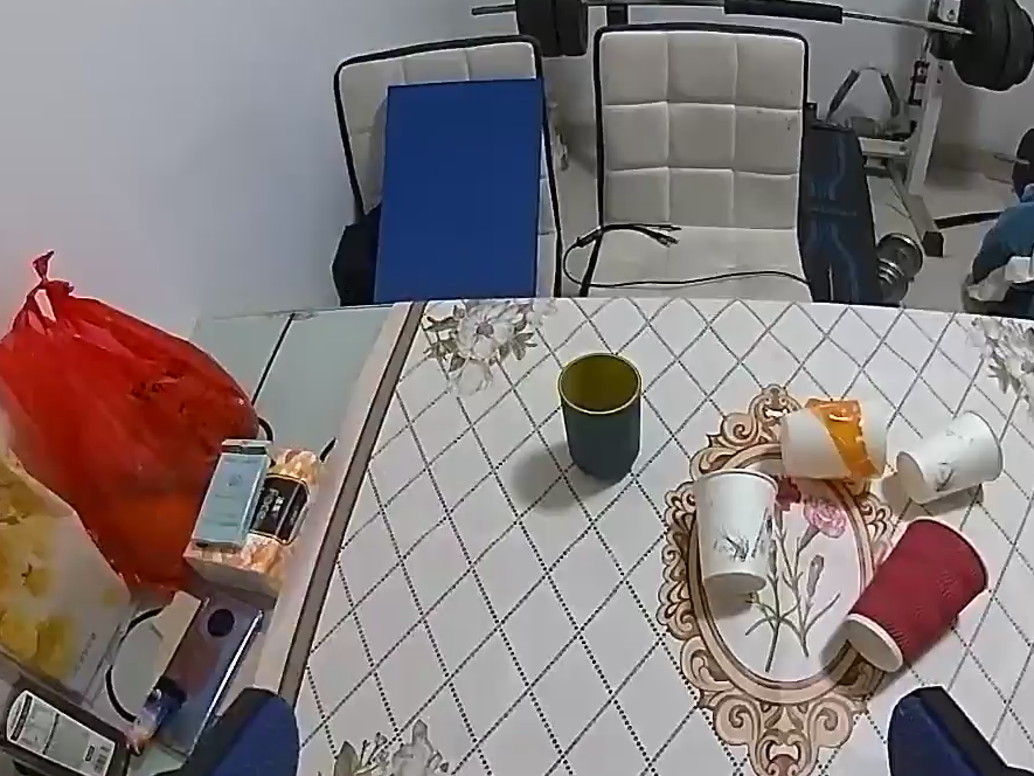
I need the image direction: is the red ribbed cup at 917,591 up or down from the orange-and-white cup at 833,443 in this shot? -> down
Quick one: in the image, is the dark green cup at 599,416 right of the red bag at 120,425 or left of it? -> right
Considering only the image's vertical axis, to reach the red ribbed cup at 917,591, which way does the red bag at 120,425 need to move? -> down
To place the white paper cup at 734,533 at the dark green cup at 599,416, would a person move it down or up in the picture? -> up
